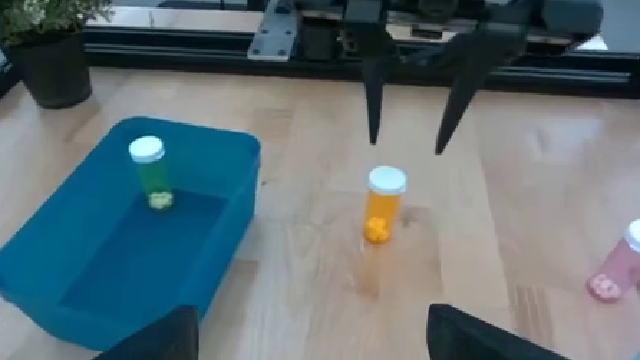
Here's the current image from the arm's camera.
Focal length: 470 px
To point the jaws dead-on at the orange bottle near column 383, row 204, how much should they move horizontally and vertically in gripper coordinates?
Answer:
right: 7.0 centimeters, down: 3.2 centimeters
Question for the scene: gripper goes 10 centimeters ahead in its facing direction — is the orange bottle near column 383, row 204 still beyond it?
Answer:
yes
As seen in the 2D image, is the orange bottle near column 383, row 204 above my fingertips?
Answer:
yes
